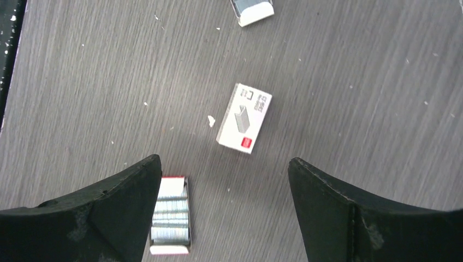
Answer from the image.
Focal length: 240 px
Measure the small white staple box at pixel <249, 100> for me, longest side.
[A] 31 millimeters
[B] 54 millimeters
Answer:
[B] 54 millimeters
